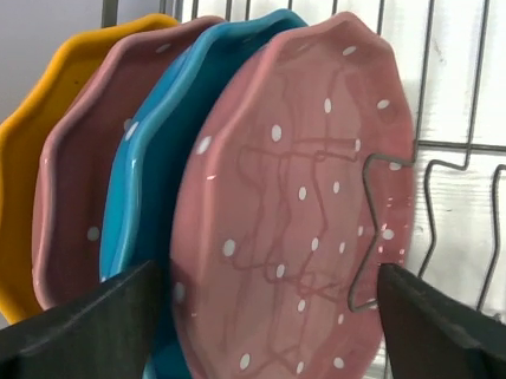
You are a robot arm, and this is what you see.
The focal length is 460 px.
- The orange-yellow plate located at (15, 145) sits on which side of the fingers, left or right? Answer in a sentence.
- For alignment with the orange-yellow plate located at (15, 145), the direction of travel is left.
- What's the approach distance from the fingertips to the orange-yellow plate located at (15, 145), in centimeters? Answer in a sentence.
- The fingertips would come level with the orange-yellow plate located at (15, 145) after a forward move of 4.7 cm.
- Hey, is the pink plate located at (273, 229) within 4.5 cm of your fingertips right now? Return a boolean.
- true
